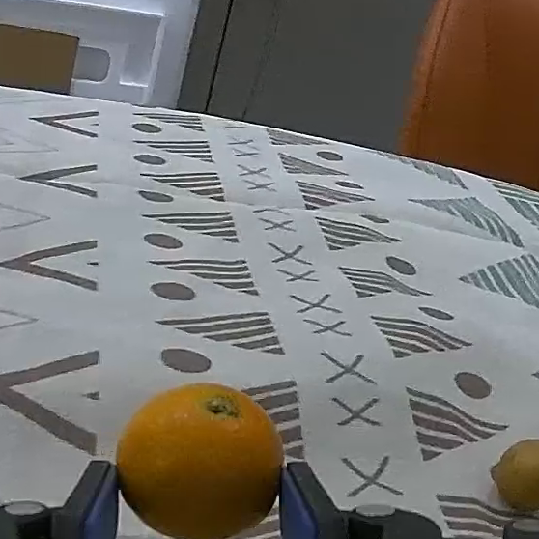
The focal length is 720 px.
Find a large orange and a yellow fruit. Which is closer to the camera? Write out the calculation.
Large orange: pixel (201, 458), depth ~ 13.8 cm
Yellow fruit: pixel (528, 475), depth ~ 23.1 cm
Depths: 13.8 < 23.1
Closer to the camera: large orange
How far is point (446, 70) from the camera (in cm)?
66.1
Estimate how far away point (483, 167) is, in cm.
71.5
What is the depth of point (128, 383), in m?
0.244
